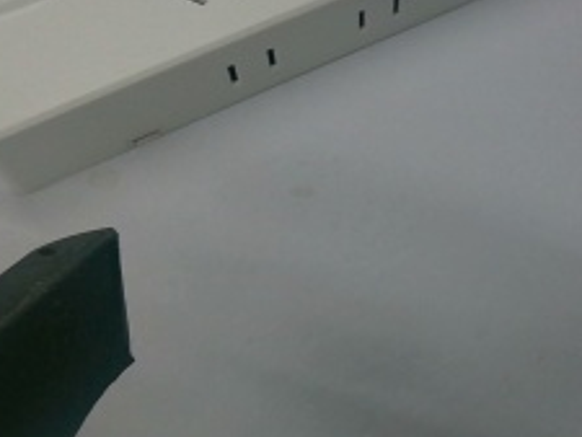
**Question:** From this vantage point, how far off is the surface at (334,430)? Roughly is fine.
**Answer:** about 13 cm

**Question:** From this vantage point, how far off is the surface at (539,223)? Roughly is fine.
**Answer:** about 15 cm

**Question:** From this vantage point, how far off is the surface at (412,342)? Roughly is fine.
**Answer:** about 14 cm

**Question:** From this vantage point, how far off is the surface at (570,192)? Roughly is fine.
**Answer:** about 15 cm

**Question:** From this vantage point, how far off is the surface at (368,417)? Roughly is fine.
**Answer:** about 13 cm

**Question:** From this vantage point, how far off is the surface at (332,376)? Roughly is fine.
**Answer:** about 13 cm

